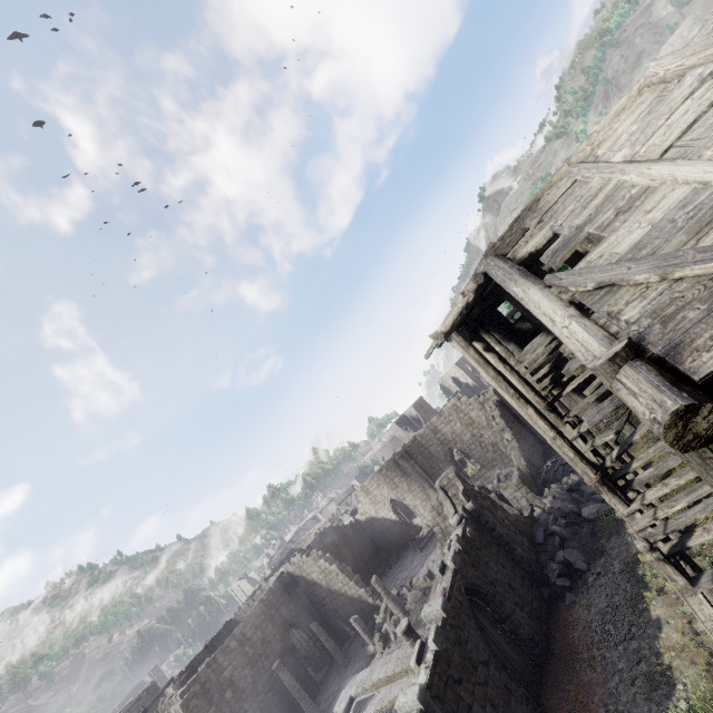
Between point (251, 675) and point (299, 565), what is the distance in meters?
6.96

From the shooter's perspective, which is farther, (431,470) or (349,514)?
(349,514)

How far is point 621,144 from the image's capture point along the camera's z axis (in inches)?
275

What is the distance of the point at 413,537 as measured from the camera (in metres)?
34.2

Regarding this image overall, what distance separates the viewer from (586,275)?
554 centimetres

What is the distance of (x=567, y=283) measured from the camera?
5.72 metres

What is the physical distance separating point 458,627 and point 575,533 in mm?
7914

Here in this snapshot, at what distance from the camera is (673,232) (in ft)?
15.9

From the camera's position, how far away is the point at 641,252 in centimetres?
511

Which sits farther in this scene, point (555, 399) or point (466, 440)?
point (466, 440)

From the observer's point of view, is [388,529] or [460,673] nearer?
[460,673]

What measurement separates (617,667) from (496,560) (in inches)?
176

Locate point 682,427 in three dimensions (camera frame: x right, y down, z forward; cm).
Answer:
(318, 69, 348)

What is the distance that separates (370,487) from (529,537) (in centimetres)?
2066

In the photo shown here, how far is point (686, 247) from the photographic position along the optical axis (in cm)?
445

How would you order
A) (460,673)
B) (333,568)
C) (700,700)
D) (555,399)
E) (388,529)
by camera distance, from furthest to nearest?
(388,529), (333,568), (555,399), (460,673), (700,700)

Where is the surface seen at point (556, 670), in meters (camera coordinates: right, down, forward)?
(6.20, 9.72, 11.05)

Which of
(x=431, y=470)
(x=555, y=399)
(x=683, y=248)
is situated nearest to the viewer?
(x=683, y=248)

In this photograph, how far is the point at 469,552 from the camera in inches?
510

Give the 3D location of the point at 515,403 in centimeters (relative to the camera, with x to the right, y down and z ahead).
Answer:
(423, 126, 950)

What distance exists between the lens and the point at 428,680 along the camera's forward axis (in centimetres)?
850

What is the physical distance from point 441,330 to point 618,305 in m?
5.27

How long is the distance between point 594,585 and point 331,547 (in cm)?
2523
